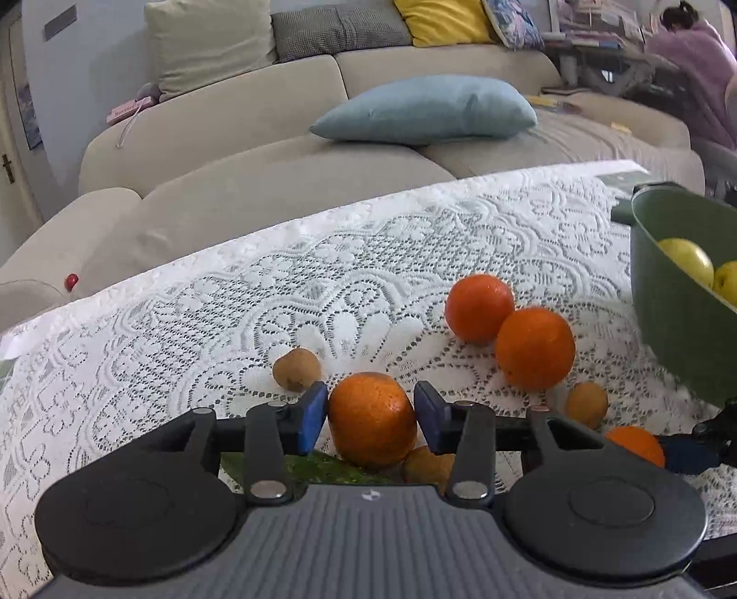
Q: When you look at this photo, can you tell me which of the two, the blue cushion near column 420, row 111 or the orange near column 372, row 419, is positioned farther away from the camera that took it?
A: The blue cushion
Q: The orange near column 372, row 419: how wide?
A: Around 3 centimetres
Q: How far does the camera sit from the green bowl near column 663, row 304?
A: Around 13 centimetres
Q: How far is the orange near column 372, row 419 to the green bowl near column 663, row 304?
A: Around 16 centimetres
